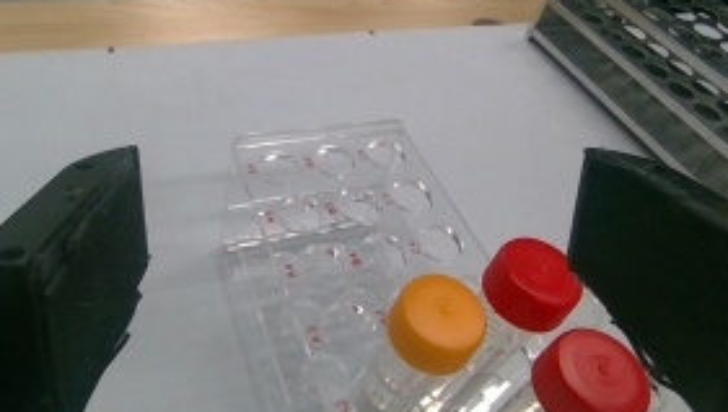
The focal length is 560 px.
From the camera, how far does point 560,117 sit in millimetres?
422

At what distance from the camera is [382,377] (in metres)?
0.15

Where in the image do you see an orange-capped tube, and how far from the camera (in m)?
[436, 322], 0.129 m

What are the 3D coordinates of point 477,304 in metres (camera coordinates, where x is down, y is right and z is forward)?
(0.022, 0.026, 0.135)

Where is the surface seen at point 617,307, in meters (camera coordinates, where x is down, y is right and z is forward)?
(0.016, 0.040, 0.095)

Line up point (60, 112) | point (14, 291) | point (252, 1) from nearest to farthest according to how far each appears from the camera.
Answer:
point (14, 291) < point (60, 112) < point (252, 1)

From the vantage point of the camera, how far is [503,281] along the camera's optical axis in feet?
0.45

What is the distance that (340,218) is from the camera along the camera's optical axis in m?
0.21

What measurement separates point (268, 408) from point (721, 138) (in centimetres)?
31.4

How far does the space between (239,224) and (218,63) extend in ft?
0.52

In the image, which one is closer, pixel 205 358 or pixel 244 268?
pixel 205 358

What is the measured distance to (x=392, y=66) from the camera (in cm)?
41.8

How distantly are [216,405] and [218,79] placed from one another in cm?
21.6

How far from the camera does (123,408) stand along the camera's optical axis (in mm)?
213

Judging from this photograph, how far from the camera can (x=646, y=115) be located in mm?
410

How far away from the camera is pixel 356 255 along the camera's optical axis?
203 mm

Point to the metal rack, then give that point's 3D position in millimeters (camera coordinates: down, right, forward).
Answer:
[685,81], at (-84, 212, 395)

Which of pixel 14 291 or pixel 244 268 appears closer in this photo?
pixel 14 291

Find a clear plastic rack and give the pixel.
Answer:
(322, 182)

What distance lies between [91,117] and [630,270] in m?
0.30
